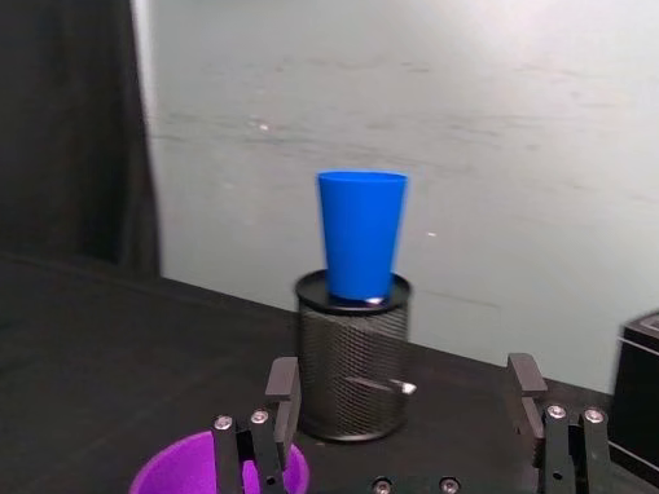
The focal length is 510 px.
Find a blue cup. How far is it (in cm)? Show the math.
Location: (361, 201)
Endpoints: (324, 235), (396, 235)
Apparent size = 396 - 324 = 72 px
Actual size: about 4.8 cm
Distance = focal length * actual size / apparent size = 510 * 4.8 / 72 = 34.0 cm
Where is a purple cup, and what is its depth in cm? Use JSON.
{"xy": [175, 485], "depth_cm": 20.6}
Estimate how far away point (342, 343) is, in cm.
33.2
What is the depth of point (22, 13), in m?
0.799
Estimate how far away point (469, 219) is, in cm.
73.7
